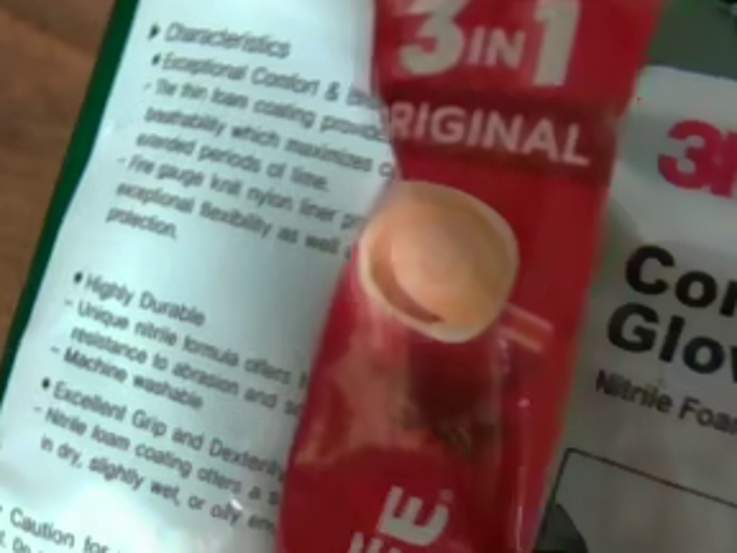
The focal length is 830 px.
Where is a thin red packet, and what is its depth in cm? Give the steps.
Position in the image: (513, 14)
Opposite edges: (315, 363), (560, 403)
Size in the image = √((560 − 315)² + (403 − 363)²) = 248 px
Actual size ≈ 2.6 cm
Depth = focal length × actual size / size in the image = 830 × 2.6 / 248 = 8.7 cm
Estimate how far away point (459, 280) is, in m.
0.08
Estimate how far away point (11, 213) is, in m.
0.12
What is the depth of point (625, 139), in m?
0.10
